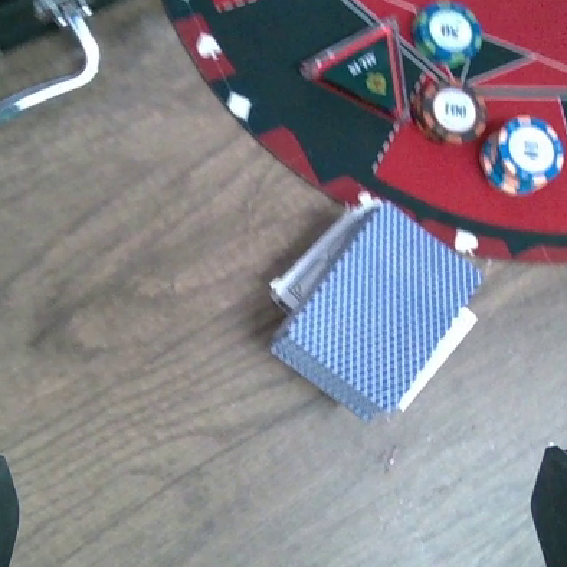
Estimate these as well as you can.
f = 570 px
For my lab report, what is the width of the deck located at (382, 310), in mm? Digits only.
90

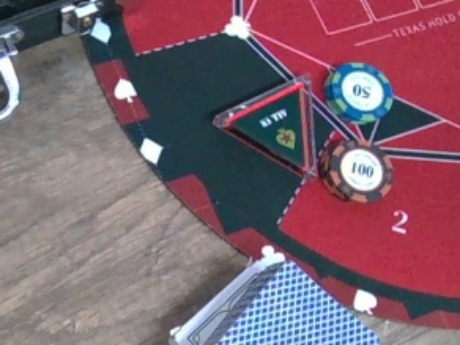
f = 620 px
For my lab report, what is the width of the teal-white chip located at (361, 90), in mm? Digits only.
43

